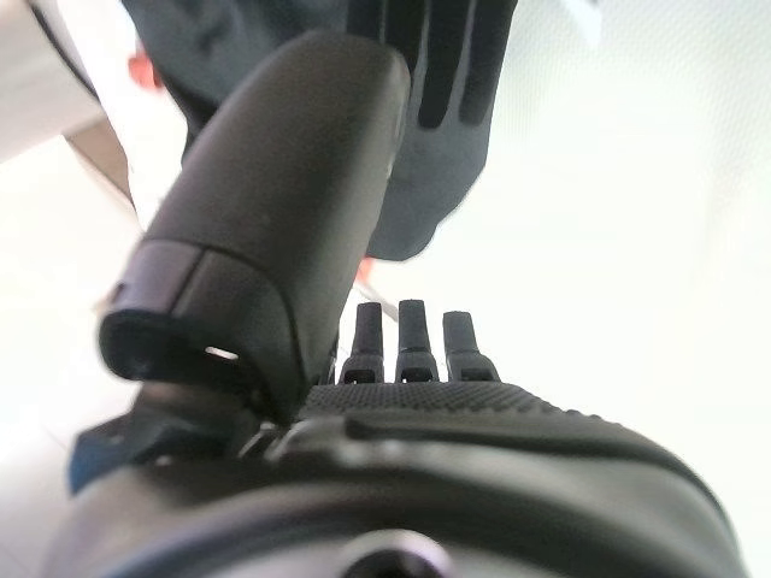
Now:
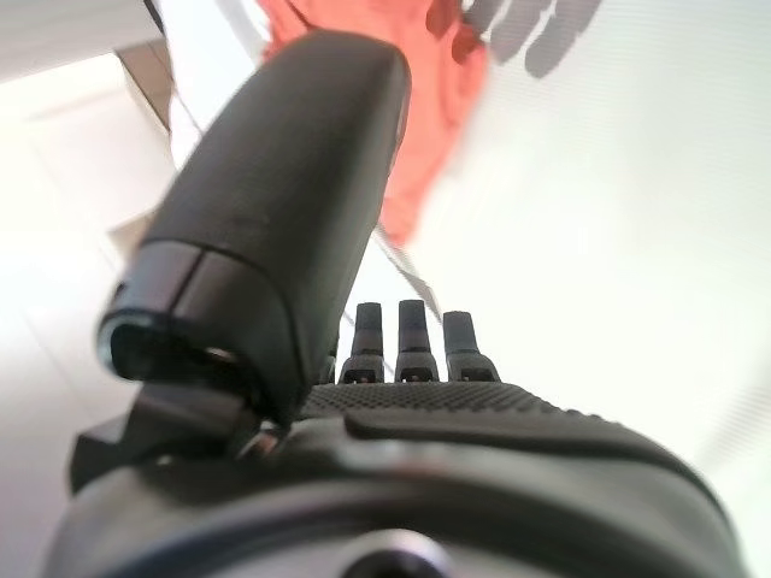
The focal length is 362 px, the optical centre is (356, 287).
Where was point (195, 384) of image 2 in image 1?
on the gripper
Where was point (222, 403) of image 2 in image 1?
on the gripper
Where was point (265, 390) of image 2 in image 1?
on the gripper
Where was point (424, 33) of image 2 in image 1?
hidden
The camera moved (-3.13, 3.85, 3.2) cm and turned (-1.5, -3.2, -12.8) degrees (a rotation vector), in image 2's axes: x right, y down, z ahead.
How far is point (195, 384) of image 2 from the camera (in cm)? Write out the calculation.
Same point in image 1: it moves with the camera, so can't triangulate
Estimated depth ≈ 5.2 cm
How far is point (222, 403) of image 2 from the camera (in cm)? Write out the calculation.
Same point in image 1: it moves with the camera, so can't triangulate
Estimated depth ≈ 5.1 cm
